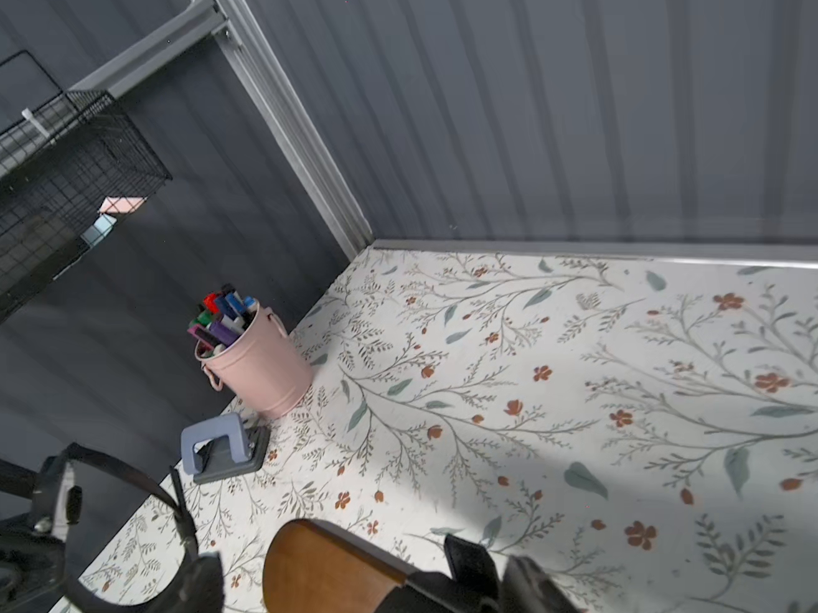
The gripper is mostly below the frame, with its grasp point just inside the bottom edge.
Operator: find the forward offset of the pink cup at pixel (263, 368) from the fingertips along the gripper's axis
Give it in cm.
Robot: 36.1 centimeters
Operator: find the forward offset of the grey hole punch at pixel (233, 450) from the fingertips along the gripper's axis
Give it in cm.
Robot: 31.1 centimeters
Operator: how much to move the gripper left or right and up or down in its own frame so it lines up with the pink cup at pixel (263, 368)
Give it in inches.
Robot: 4.9 inches to the left, then 6.1 inches down
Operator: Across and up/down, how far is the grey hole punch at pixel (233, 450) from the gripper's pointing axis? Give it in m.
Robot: 0.155 meters to the left, then 0.229 meters down
